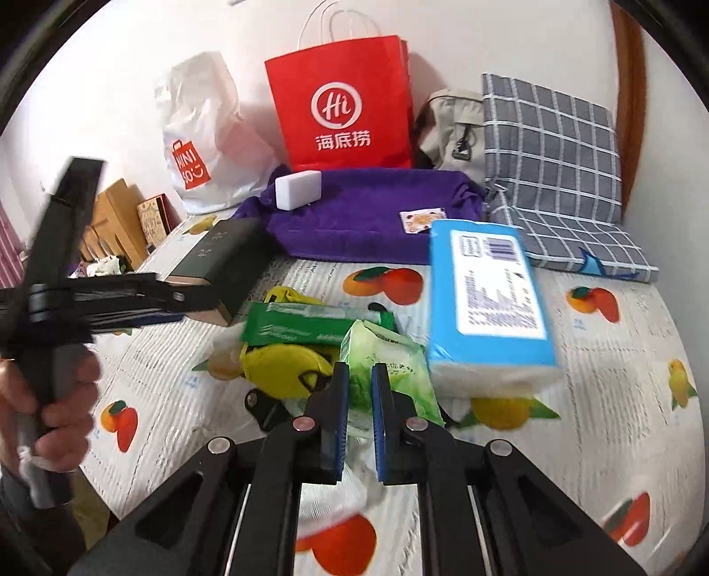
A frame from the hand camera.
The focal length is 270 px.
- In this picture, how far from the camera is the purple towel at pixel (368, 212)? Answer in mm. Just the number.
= 382
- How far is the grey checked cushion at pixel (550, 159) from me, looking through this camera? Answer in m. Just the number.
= 0.29
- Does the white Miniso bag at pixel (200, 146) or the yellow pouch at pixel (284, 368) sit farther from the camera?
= white Miniso bag
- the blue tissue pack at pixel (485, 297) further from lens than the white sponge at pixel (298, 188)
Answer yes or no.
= no
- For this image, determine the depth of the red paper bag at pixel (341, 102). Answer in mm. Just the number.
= 355
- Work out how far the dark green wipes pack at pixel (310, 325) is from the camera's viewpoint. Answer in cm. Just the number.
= 20
